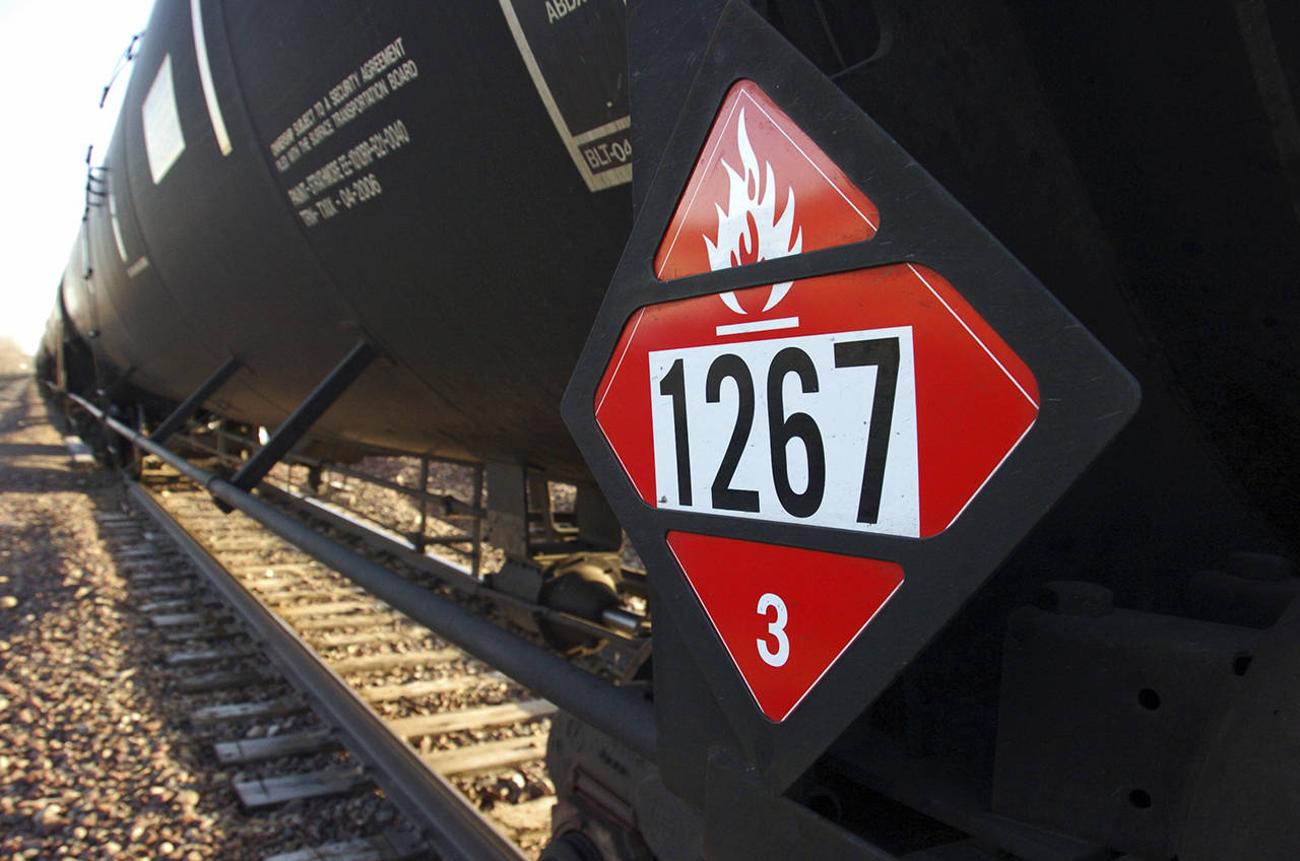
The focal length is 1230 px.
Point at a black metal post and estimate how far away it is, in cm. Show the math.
Location: (305, 416)
Edge pixels: (238, 486), (371, 346)
Apparent size = √((371 - 238)² + (486 - 346)²) = 193 px
Actual size ≈ 63.8 cm
Depth = focal length · actual size / apparent size = 1230 · 63.8 / 193 = 406.6 cm
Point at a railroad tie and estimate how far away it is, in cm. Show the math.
Location: (471, 718)
Edge pixels: (389, 728), (554, 707)
Apparent size = √((554 - 389)² + (728 - 707)²) = 166 px
Actual size ≈ 66.5 cm
Depth = focal length · actual size / apparent size = 1230 · 66.5 / 166 = 492.7 cm
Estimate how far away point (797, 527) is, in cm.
166.9
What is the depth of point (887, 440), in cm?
155.4
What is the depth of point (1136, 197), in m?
1.873
